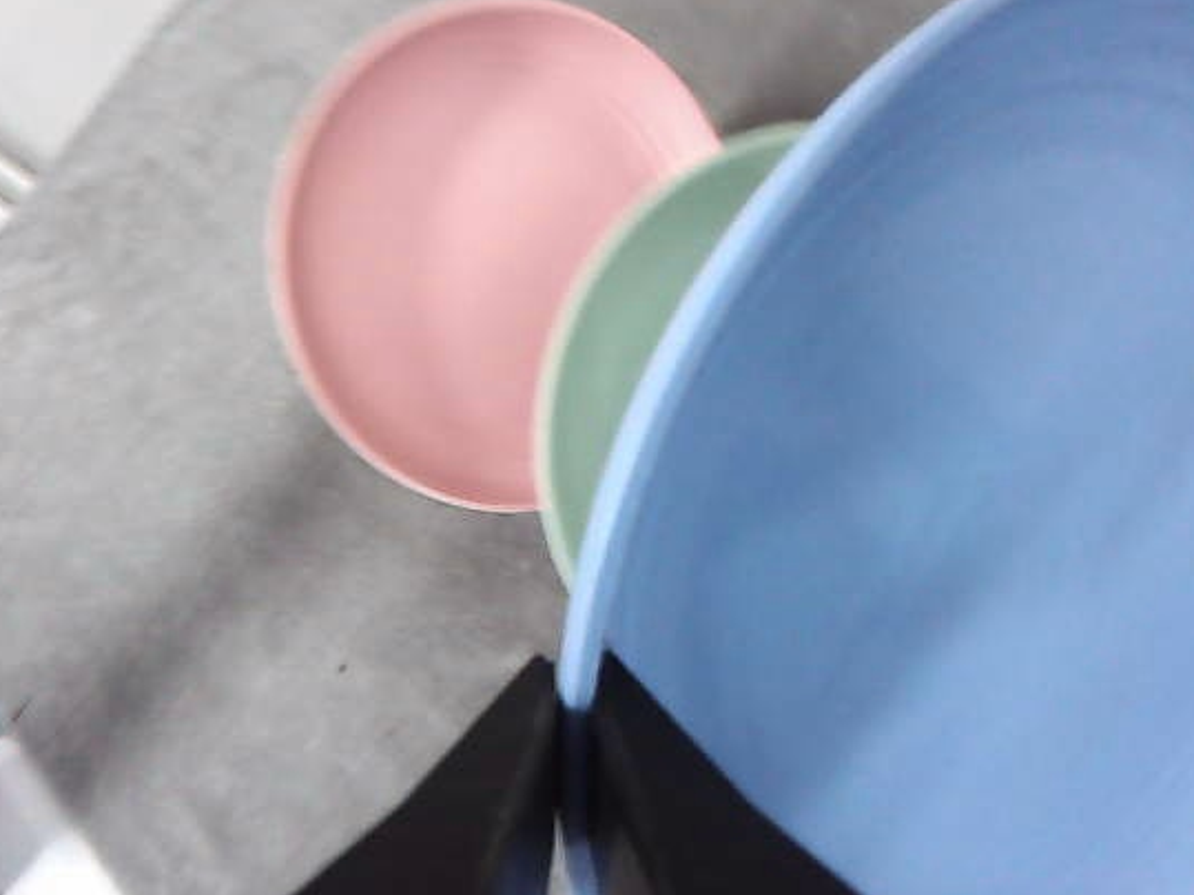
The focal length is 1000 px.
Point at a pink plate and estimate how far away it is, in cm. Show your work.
Position in the image: (459, 165)
Opposite edges: (351, 443), (575, 8)
Size in pixels = √((575 - 351)² + (443 - 8)²) = 489 px
True size ≈ 18.9 cm
Depth = focal length · true size / size in pixels = 1000 · 18.9 / 489 = 38.7 cm
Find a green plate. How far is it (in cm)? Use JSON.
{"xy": [619, 309], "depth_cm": 31.9}
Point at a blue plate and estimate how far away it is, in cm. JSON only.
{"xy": [922, 550], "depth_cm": 15.7}
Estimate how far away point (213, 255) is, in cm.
62.7
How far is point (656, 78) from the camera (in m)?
0.393
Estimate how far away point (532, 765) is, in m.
0.094
